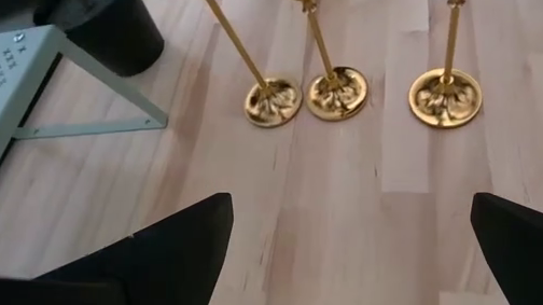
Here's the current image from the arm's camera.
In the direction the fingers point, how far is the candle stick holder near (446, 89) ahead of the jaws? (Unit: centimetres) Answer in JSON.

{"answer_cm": 22.6}

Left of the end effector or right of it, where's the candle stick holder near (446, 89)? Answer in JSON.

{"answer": "right"}

